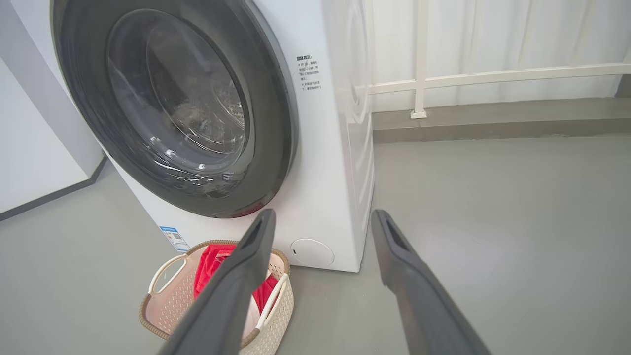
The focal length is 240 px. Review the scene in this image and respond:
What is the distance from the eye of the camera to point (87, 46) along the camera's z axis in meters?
0.409

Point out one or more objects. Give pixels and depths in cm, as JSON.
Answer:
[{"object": "low grey kerb", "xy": [492, 125], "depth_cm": 105.6}, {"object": "machine", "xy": [325, 173], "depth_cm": 45.5}, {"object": "white railing", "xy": [468, 76], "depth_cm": 109.3}]

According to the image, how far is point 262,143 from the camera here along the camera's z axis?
423 millimetres

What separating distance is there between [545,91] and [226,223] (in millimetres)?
1561

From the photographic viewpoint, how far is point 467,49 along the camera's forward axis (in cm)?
107.9

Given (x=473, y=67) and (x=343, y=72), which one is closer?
(x=343, y=72)

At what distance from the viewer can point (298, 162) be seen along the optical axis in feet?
1.497

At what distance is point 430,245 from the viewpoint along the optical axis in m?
0.673

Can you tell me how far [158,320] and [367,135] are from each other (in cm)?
69.3

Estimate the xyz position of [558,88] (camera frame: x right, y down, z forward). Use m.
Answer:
(1.184, -0.526, 1.096)

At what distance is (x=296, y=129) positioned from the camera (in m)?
0.402

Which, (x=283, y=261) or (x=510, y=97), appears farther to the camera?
(x=510, y=97)

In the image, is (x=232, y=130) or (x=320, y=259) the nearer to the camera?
(x=232, y=130)

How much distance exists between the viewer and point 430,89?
1260 millimetres

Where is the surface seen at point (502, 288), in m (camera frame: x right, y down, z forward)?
(0.429, 0.209, 0.531)

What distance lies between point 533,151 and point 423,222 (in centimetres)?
64.6

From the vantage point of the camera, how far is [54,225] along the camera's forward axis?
127.1 cm

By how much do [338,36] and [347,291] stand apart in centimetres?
54.5
